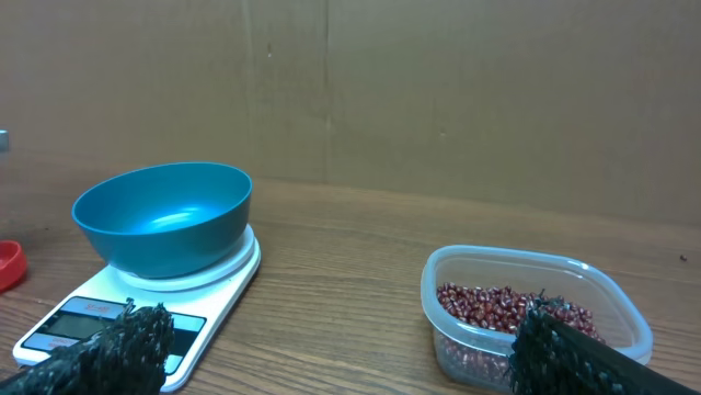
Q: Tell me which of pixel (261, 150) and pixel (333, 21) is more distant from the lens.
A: The more distant is pixel (261, 150).
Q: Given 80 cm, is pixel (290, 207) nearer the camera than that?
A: Yes
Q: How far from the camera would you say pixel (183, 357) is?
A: Close to 28.5 cm.
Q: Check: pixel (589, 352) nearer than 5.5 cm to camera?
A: No
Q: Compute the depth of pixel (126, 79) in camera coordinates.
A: Roughly 65.9 cm.
